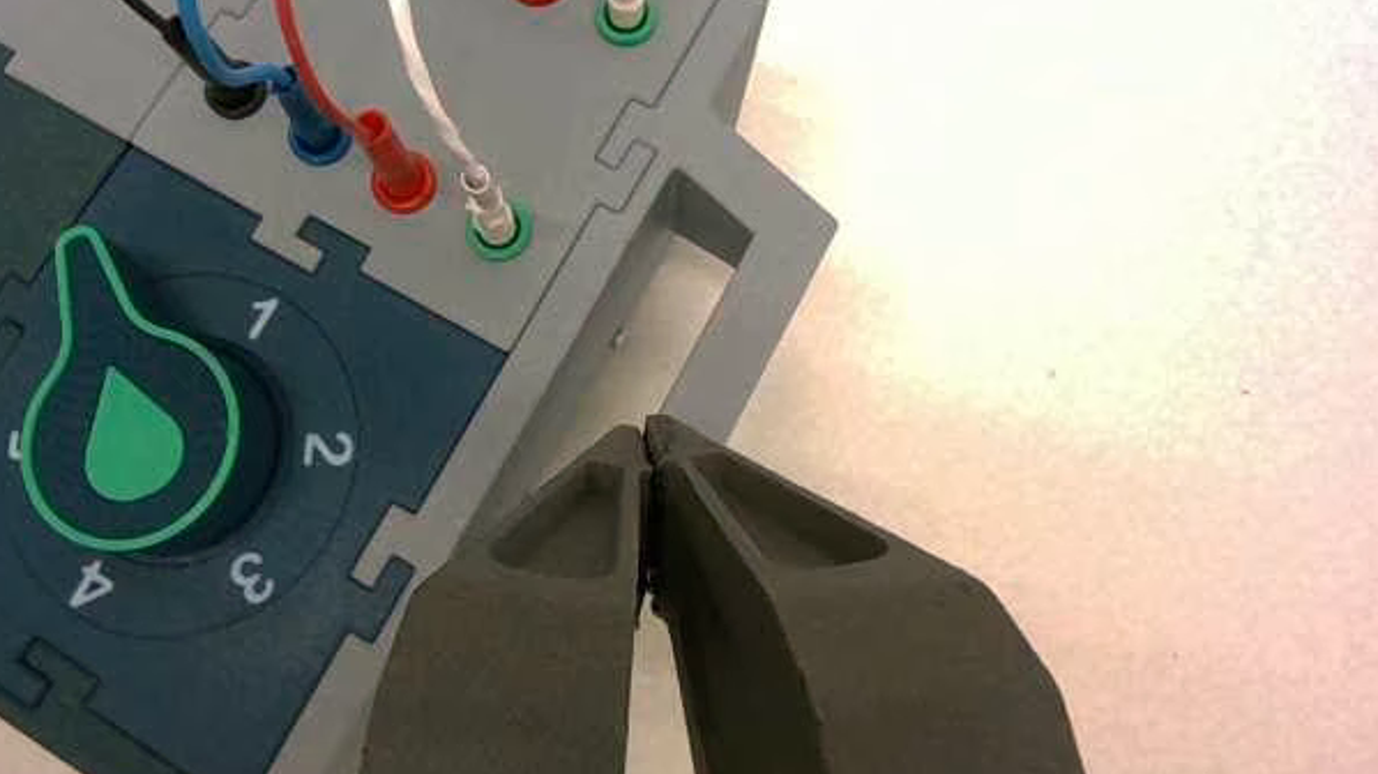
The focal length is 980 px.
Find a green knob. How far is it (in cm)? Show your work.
Pixel: (130, 420)
Edge pixels: (31, 498), (192, 337)
Apparent size = √((192 − 31)² + (498 − 337)²) = 228 px
True size ≈ 4.1 cm
Depth = focal length × true size / apparent size = 980 × 4.1 / 228 = 17.6 cm
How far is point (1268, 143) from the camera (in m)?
0.298
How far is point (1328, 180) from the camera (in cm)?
29.4
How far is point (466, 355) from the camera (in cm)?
20.3
